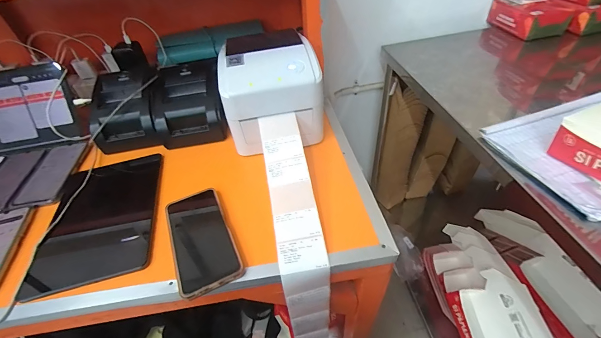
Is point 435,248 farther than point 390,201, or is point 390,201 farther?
point 390,201

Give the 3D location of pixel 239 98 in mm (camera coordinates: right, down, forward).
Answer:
(-97, -111, 452)

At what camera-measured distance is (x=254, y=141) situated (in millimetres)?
511

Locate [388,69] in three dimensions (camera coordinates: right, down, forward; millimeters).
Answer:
(272, -309, 897)

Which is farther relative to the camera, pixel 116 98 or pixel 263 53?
pixel 116 98

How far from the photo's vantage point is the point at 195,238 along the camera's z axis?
1333 mm

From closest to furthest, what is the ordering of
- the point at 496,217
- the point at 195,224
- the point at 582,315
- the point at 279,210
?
the point at 279,210
the point at 582,315
the point at 496,217
the point at 195,224

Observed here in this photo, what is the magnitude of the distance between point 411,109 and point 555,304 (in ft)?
2.445

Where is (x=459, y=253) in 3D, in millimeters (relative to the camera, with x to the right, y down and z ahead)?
(589, 313, 1071)

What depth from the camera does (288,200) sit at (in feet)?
1.345

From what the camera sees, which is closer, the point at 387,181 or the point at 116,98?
the point at 116,98

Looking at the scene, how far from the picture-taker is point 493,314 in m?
0.909

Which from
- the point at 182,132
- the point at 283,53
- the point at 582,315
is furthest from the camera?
the point at 582,315

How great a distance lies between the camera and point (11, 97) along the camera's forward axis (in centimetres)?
57.8

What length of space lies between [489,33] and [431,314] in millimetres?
958

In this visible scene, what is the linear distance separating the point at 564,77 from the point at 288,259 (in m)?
1.056

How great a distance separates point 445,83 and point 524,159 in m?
0.284

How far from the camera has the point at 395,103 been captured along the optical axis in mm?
943

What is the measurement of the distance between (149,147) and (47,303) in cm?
32.3

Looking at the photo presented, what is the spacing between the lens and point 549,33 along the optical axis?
2.616 ft

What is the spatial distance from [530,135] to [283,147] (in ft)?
1.416

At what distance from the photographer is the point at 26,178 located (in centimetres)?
52.3

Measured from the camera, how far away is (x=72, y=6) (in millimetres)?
803
